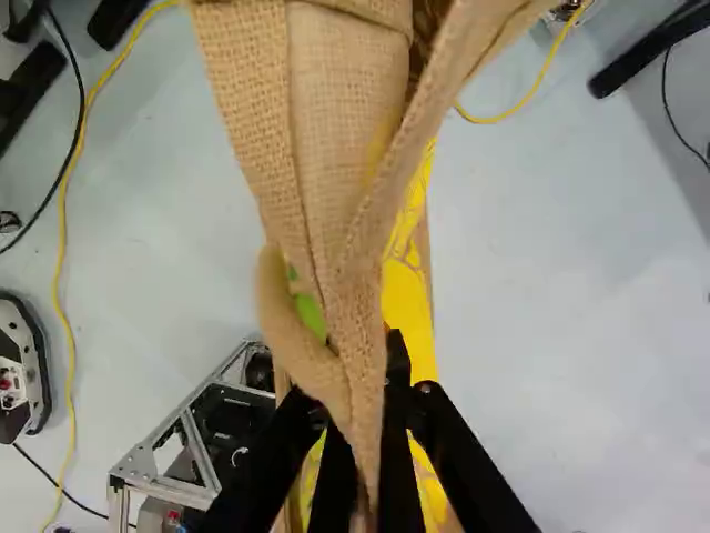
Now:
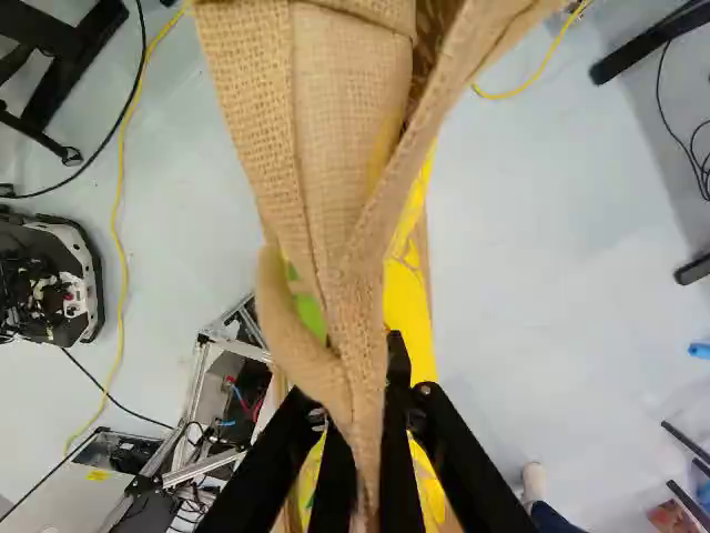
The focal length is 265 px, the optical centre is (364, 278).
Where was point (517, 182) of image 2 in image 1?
[522, 212]
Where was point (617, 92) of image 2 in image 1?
[622, 104]
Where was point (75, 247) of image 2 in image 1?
[12, 325]
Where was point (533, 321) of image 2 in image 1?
[559, 368]
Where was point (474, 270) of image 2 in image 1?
[484, 315]
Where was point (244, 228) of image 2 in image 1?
[208, 288]
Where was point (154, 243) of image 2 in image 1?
[104, 314]
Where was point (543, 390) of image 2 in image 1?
[579, 447]
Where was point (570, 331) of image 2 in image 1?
[604, 376]
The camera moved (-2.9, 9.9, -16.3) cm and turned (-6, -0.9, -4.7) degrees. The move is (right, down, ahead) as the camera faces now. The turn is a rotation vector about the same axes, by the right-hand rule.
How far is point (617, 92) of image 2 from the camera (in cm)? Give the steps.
In image 1: (622, 104)
Lens distortion: too large to triangulate
Depth ≈ 86.0 cm
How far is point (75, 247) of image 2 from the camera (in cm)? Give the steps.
In image 1: (12, 325)
Lens distortion: too large to triangulate
Depth ≈ 101.8 cm
